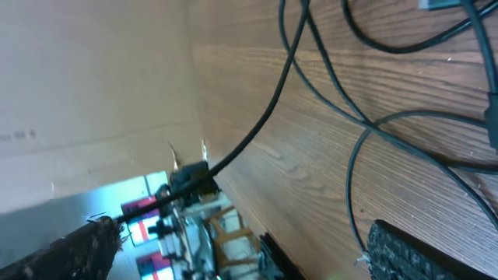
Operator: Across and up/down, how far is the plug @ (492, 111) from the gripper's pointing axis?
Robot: 14.5 cm right, 2.4 cm up
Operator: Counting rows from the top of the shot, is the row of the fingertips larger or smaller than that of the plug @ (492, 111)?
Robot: Larger
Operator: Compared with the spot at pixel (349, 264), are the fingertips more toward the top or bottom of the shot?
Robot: Top
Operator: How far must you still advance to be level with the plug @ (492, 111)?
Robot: Around 7.1 cm
